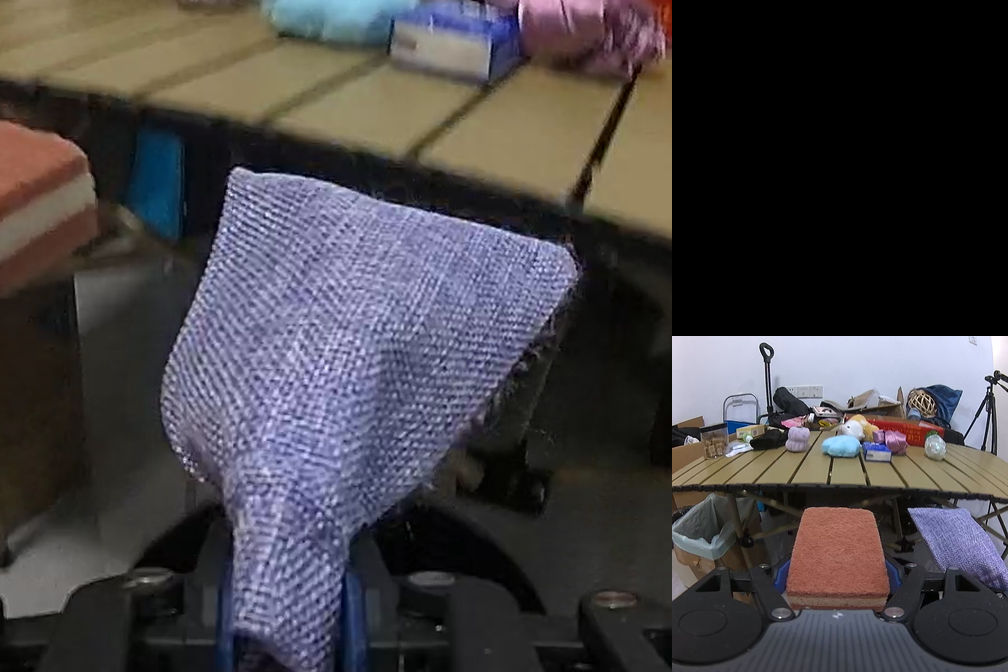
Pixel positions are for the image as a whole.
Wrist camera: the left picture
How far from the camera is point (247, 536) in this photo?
0.378 feet

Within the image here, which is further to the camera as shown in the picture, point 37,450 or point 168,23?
point 37,450

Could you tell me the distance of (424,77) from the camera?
0.39 meters

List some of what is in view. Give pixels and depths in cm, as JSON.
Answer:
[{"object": "purple pouch", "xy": [345, 355], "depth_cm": 13.4}]

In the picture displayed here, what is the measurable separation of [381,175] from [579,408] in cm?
80.4

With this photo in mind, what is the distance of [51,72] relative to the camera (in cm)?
35.6

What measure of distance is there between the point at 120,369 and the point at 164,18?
60.8 centimetres

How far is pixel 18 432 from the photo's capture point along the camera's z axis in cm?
71.9

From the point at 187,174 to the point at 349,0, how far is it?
2.679 ft

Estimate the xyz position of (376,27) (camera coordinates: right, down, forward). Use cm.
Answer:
(2.2, -16.2, 41.8)

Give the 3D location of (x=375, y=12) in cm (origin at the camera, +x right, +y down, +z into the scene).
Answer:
(2.2, -16.8, 41.4)

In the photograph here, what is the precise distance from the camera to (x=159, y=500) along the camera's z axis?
2.723 feet

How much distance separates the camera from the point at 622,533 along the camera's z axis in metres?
0.84

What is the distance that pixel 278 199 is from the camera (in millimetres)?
168

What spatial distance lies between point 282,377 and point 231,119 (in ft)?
0.66

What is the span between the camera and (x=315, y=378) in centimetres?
13.1

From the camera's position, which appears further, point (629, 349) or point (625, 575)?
point (629, 349)

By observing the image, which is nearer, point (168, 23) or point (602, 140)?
point (602, 140)
